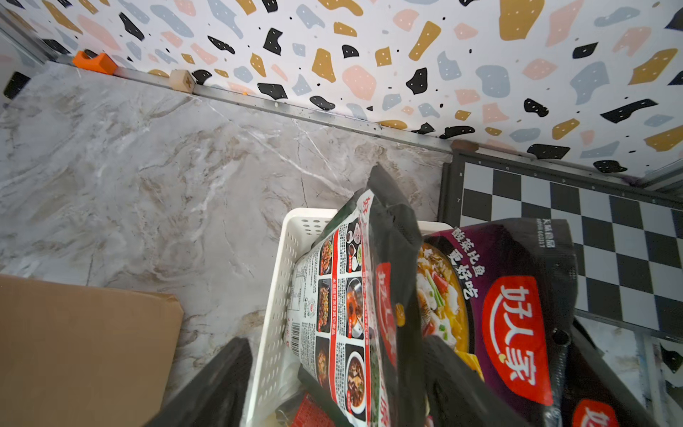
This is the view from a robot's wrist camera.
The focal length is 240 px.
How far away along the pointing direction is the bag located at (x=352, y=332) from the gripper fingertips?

4.9 cm

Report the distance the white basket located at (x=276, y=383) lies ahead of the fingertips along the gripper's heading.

10.8 cm

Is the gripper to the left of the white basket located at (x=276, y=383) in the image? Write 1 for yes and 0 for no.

0

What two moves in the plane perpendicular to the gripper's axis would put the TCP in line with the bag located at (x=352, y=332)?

1.0 cm to the right / 5.4 cm down

